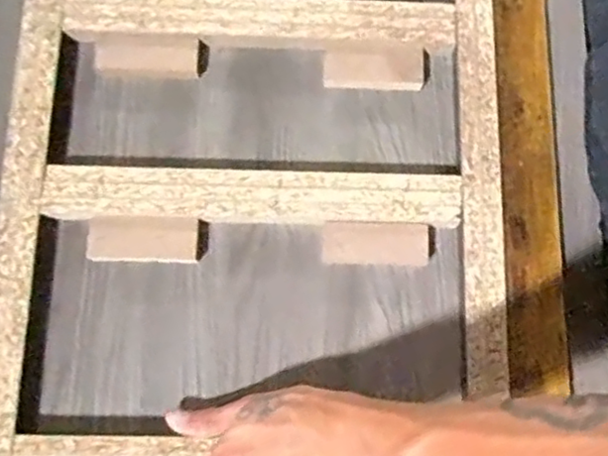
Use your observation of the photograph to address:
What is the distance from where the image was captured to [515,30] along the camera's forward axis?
541 mm

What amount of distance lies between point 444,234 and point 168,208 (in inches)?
8.28

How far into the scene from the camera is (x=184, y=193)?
500 millimetres

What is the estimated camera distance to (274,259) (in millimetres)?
516

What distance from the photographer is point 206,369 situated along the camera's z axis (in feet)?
1.624

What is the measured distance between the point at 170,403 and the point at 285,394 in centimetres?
9.1

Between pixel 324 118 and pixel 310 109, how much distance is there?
1.3cm

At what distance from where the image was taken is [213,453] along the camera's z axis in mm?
446

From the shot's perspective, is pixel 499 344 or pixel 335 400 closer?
pixel 335 400

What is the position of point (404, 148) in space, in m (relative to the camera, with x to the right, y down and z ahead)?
(0.082, -0.065, 0.539)

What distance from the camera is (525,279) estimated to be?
499 millimetres

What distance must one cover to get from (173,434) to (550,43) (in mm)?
421

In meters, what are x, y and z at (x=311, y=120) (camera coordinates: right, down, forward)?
(0.007, -0.088, 0.544)

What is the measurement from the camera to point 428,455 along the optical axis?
0.358 m

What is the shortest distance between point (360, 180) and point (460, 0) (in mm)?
177

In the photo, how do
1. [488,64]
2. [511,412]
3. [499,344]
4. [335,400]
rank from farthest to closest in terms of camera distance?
[488,64]
[499,344]
[335,400]
[511,412]

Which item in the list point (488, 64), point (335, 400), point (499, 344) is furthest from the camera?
point (488, 64)

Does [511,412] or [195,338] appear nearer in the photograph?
[511,412]

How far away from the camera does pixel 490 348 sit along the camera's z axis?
18.94 inches

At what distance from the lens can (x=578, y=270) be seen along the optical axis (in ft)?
1.651

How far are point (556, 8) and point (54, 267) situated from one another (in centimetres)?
45.4

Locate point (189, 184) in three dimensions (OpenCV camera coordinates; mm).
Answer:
(-85, -32, 501)

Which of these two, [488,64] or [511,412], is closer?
[511,412]
